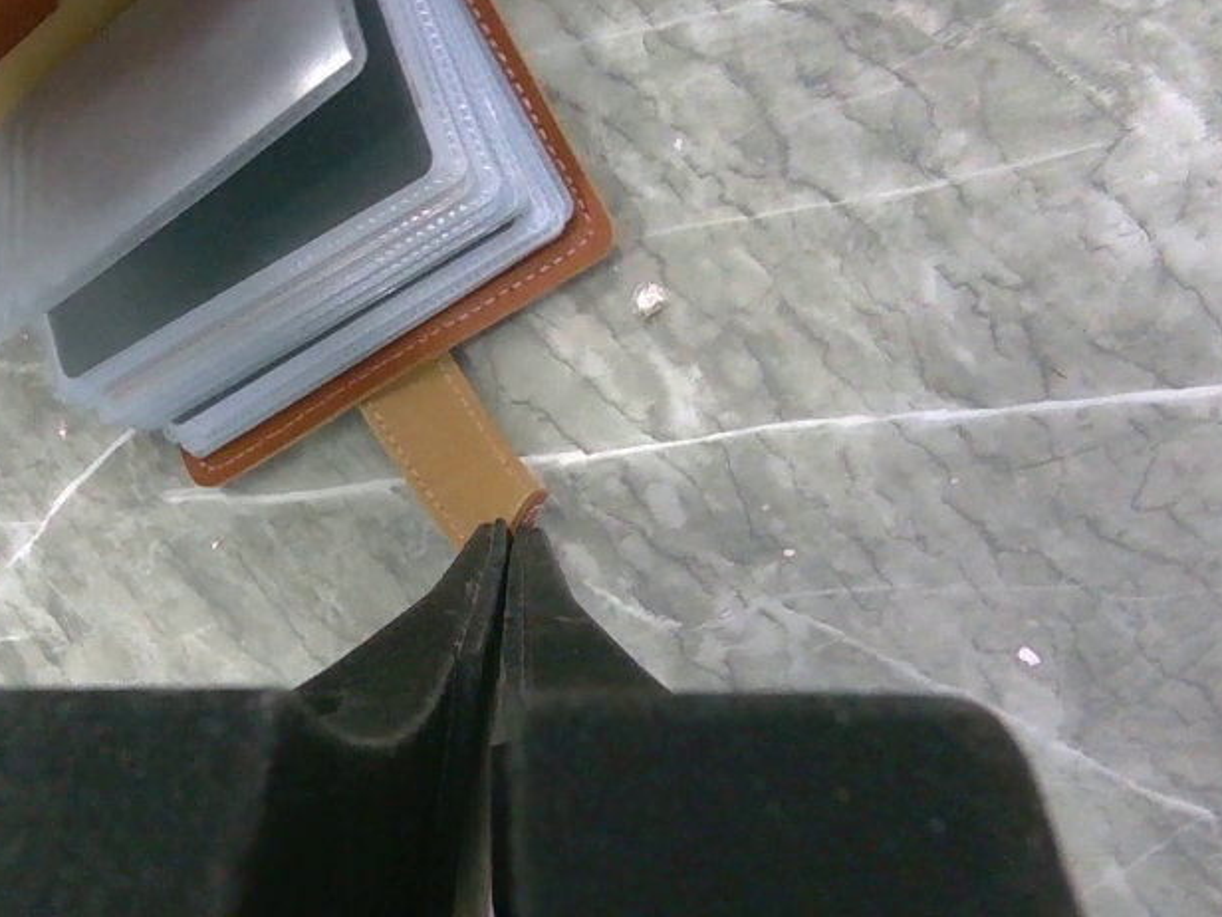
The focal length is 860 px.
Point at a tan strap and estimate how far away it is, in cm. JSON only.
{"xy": [467, 471], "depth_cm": 17.1}
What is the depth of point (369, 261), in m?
0.140
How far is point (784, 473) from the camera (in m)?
0.164
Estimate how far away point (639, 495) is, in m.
0.172
